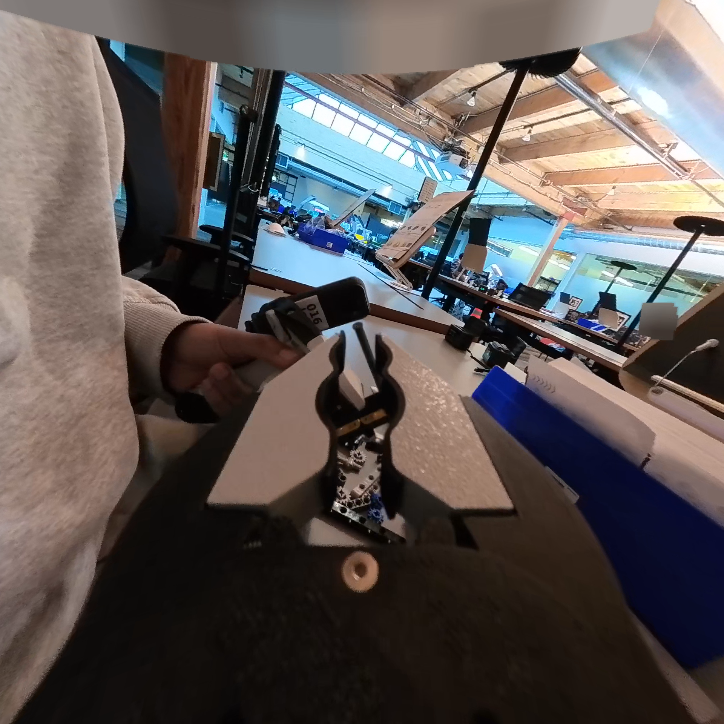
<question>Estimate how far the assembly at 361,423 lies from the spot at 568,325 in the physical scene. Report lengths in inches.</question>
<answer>Between the spot at 568,325 and the assembly at 361,423, the distance is 198.8 inches.</answer>
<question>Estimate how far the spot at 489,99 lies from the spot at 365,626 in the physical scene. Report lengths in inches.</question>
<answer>Between the spot at 365,626 and the spot at 489,99, the distance is 238.0 inches.</answer>
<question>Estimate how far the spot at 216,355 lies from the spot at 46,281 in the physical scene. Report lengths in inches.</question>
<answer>Between the spot at 46,281 and the spot at 216,355, the distance is 4.3 inches.</answer>
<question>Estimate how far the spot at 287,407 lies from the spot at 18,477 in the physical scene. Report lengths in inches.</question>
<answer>Between the spot at 18,477 and the spot at 287,407, the distance is 5.7 inches.</answer>
